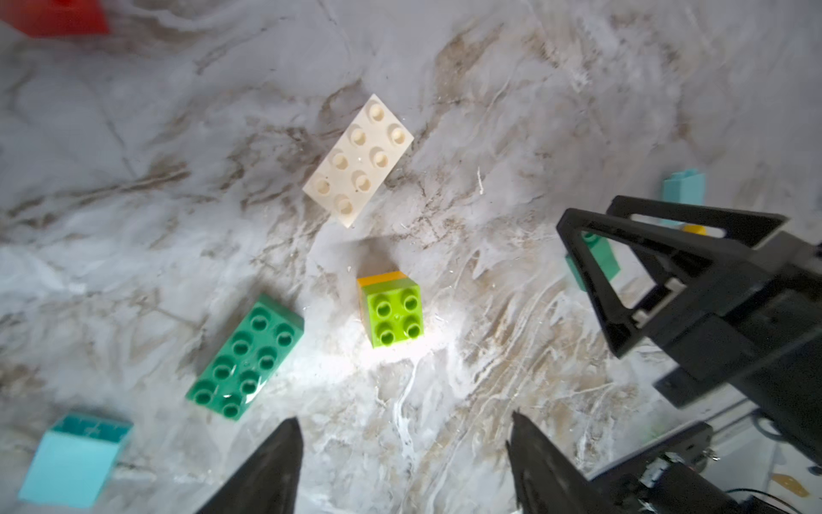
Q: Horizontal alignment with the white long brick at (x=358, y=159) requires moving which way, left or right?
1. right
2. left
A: 2
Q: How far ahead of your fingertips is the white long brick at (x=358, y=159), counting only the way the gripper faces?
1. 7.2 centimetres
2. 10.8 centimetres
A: 2
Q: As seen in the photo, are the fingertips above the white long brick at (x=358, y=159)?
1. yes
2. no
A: 2
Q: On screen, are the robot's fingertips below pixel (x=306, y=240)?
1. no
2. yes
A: 2
